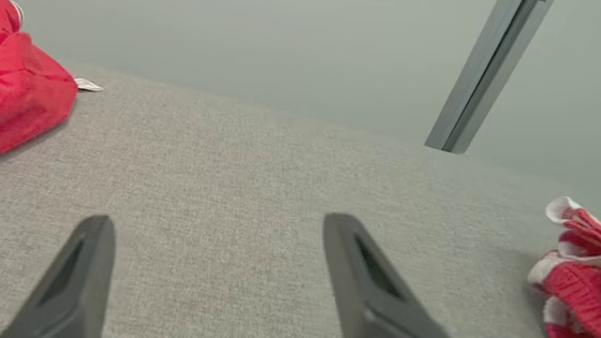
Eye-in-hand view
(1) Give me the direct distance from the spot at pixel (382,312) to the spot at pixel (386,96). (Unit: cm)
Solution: 70.4 centimeters
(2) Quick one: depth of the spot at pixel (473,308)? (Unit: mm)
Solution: 286 millimeters
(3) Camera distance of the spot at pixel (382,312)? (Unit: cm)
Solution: 8.1 centimeters
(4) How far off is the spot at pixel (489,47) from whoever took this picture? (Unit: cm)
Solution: 74.1 centimeters
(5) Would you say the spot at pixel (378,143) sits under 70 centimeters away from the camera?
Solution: yes
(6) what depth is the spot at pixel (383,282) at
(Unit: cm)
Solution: 9.0 centimeters
